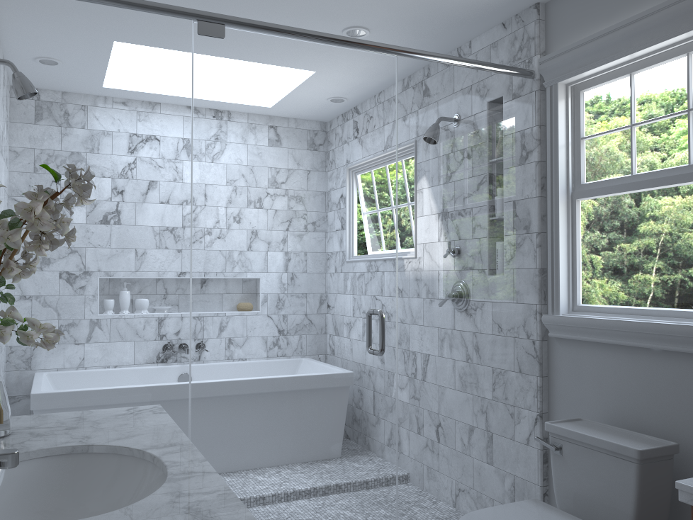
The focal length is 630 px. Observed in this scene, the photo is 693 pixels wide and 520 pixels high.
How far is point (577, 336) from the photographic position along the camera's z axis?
104 inches

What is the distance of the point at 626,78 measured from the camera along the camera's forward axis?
48.1 feet

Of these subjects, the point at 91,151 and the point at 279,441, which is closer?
the point at 279,441

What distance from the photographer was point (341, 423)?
18.1 ft

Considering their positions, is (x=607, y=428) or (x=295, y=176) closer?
(x=607, y=428)

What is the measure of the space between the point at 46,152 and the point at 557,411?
5794mm

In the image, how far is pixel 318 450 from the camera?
5.35 m

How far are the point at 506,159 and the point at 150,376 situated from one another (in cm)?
404

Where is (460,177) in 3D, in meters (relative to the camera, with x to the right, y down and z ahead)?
(1.14, -0.83, 6.33)

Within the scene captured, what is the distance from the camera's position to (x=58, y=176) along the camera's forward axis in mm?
1630

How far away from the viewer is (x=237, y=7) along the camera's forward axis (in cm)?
292

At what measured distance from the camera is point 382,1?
285cm

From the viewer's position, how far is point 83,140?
6.65m

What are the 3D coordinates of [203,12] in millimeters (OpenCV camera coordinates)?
(-509, -879, 2233)

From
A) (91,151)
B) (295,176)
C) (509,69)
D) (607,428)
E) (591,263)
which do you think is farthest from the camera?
(591,263)

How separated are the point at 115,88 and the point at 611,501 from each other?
6353mm

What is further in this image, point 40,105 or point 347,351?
point 40,105

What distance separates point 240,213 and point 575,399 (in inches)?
185

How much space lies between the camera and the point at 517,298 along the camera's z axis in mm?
5637

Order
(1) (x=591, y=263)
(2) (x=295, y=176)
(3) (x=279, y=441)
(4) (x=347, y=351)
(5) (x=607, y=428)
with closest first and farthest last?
(5) (x=607, y=428)
(3) (x=279, y=441)
(4) (x=347, y=351)
(2) (x=295, y=176)
(1) (x=591, y=263)

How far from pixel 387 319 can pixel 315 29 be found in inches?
130

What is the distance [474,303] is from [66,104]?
4.79 metres

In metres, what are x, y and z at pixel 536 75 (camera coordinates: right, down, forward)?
(0.87, -0.84, 2.86)
